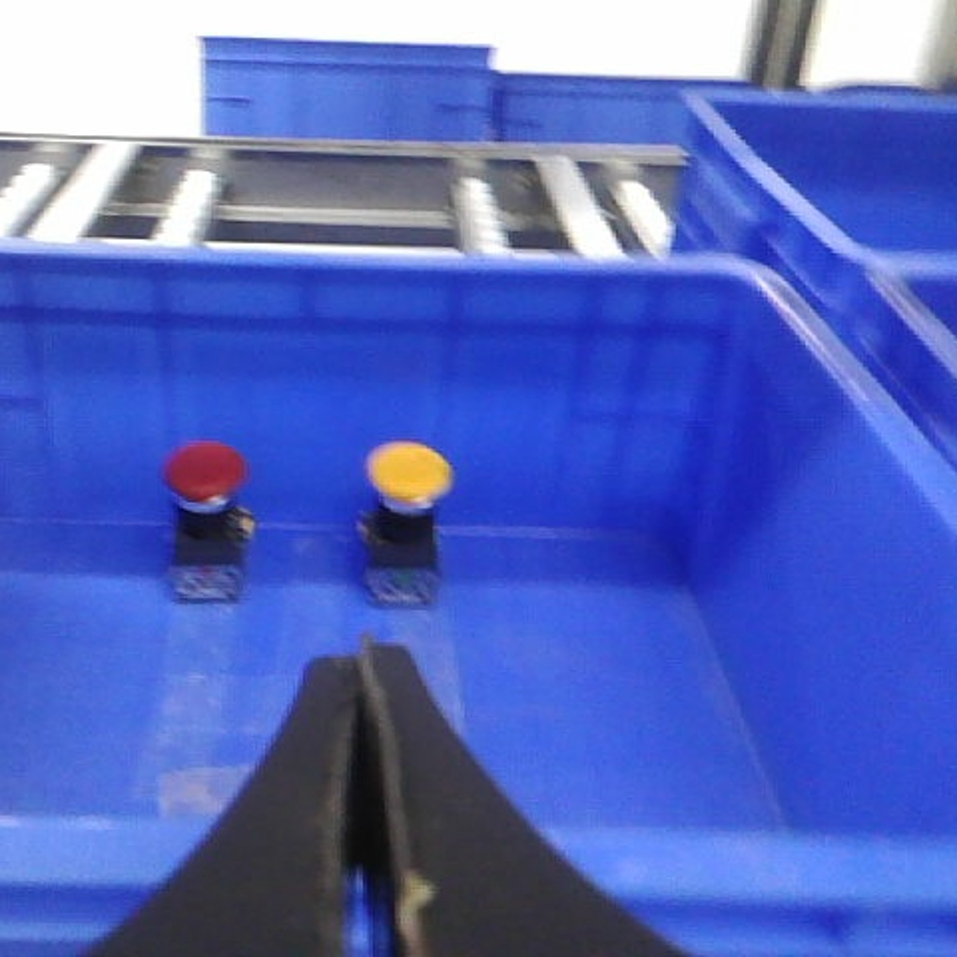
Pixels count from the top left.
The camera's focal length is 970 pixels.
Q: If the photo were rotated 90 degrees counterclockwise, would the red button near (x=202, y=469) appear below or above the yellow button near (x=411, y=473)?
A: below
Q: If I crop a thin strip at a time from the right side, which of the yellow button near (x=411, y=473) or the red button near (x=202, y=469) stays in the picture longer?
A: the red button
